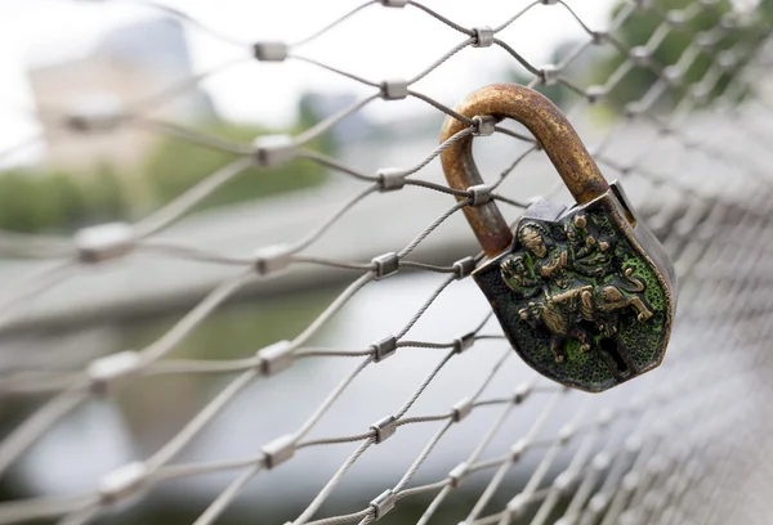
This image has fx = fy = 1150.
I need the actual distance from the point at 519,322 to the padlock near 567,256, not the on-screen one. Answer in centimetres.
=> 2.9 cm
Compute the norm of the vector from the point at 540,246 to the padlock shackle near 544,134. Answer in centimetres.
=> 3.7 cm
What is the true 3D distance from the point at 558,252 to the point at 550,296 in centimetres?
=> 1.4 cm
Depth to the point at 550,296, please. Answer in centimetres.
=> 34.9 cm
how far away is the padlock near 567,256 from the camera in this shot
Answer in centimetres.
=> 34.4 cm
